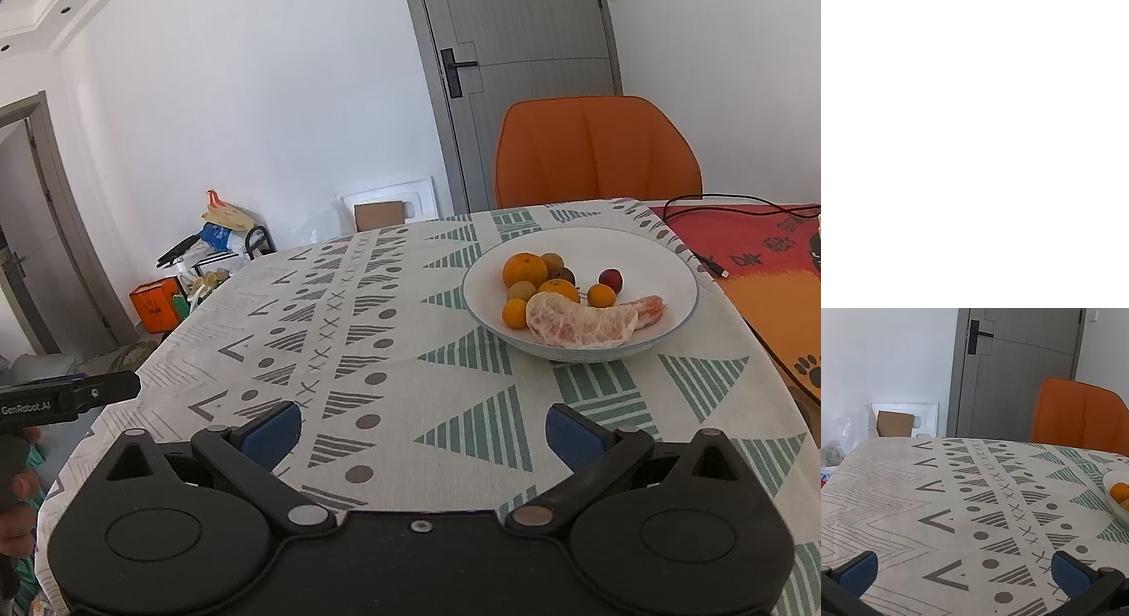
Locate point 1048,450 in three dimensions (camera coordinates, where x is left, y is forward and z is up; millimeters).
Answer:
(-174, 608, 29)

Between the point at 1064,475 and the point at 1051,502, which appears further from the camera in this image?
the point at 1064,475

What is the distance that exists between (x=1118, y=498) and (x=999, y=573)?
264 mm

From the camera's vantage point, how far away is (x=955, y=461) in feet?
1.600

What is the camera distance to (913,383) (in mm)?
1654

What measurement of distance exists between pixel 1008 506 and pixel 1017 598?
156 mm

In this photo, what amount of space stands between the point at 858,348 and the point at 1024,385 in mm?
1138

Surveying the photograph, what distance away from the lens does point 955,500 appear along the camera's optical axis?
36.2cm

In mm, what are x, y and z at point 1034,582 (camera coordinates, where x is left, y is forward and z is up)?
(-63, 251, -124)

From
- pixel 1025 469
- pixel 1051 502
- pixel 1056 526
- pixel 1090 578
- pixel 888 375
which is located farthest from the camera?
pixel 888 375

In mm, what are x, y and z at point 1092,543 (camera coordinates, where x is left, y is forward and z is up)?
(-160, 317, -105)

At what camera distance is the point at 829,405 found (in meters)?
1.590

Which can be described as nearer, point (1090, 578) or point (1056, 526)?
point (1090, 578)

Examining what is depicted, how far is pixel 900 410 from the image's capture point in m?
1.689

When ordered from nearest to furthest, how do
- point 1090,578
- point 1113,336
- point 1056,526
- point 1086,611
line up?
point 1086,611, point 1090,578, point 1056,526, point 1113,336

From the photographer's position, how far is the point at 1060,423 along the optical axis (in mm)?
860

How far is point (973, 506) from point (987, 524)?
0.122 ft

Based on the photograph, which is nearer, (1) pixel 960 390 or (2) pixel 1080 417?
(2) pixel 1080 417

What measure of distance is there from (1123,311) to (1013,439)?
1.200 m

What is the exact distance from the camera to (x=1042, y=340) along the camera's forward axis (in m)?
1.652

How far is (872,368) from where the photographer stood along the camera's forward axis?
61.41 inches

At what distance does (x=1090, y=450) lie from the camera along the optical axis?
2.154 feet

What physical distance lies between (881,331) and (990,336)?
0.699 m
